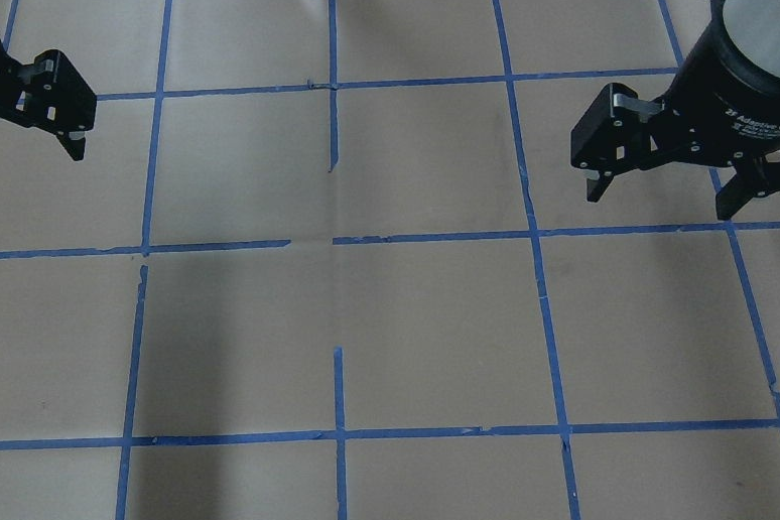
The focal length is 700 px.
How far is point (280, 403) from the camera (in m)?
0.803
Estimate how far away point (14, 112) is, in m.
0.482
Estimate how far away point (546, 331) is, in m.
0.823
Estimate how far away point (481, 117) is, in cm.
94.7
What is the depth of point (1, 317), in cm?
86.6
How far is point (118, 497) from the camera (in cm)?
77.1
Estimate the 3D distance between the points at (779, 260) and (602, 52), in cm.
35.7
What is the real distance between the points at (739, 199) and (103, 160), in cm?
75.3
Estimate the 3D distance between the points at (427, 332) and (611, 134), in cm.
42.6
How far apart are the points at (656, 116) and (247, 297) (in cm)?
54.2
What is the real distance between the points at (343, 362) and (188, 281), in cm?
21.7
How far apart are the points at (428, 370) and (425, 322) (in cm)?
5.8
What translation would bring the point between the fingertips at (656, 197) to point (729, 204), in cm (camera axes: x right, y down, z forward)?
4.1, 0.7, -2.0
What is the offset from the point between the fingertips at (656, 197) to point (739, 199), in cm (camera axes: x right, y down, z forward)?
4.0, 0.4, -3.4
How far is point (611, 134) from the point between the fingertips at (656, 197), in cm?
10.3
